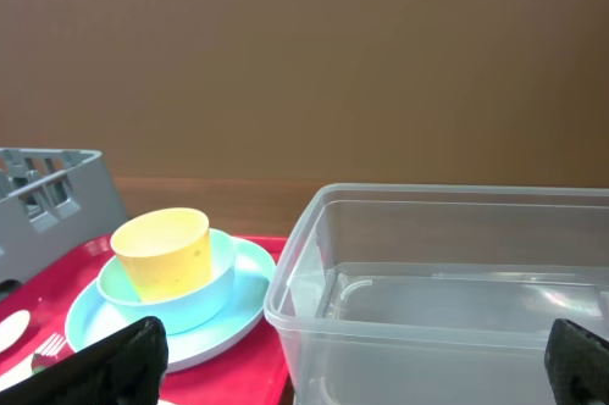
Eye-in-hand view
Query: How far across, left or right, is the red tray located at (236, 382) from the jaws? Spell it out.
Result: left: nine centimetres
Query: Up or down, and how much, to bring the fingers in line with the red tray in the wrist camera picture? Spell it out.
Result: down: nineteen centimetres
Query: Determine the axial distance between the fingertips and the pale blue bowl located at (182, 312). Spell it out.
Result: eighteen centimetres
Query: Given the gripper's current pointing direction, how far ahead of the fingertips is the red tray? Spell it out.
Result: fourteen centimetres
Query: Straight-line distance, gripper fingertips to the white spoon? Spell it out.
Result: forty-one centimetres
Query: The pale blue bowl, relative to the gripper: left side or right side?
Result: left
